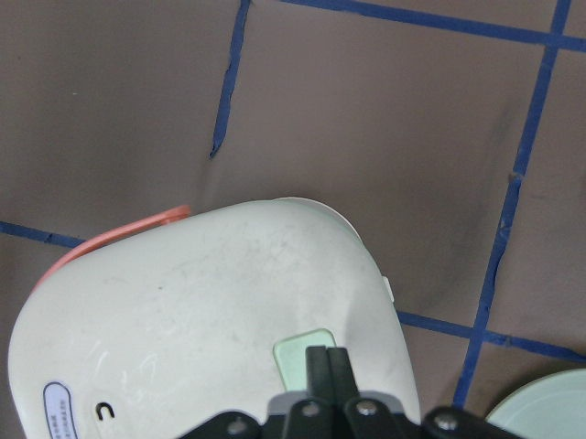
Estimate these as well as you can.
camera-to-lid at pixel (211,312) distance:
17.9 centimetres.
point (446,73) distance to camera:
33.7 centimetres.
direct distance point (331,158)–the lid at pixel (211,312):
20.5 centimetres.
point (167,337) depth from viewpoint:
18.1 centimetres.
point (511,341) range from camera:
35.0 centimetres.
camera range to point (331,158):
35.2 centimetres.
